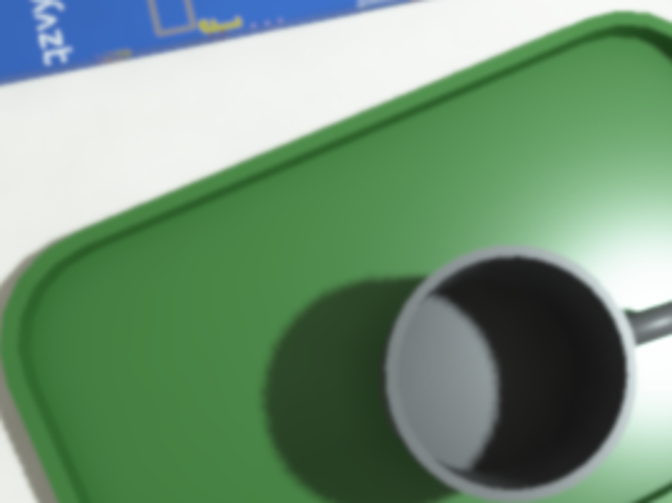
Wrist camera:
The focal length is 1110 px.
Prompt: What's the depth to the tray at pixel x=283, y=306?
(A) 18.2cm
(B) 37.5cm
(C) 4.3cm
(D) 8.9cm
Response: (B) 37.5cm

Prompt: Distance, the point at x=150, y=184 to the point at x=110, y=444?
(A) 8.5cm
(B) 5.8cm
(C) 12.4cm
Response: (A) 8.5cm

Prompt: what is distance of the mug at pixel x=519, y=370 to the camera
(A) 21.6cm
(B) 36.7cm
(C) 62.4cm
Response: (B) 36.7cm

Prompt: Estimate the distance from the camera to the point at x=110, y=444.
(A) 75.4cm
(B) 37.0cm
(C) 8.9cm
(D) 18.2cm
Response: (B) 37.0cm

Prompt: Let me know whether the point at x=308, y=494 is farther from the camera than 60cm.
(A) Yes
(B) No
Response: (B) No

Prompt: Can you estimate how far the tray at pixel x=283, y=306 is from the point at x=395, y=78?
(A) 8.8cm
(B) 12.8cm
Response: (A) 8.8cm

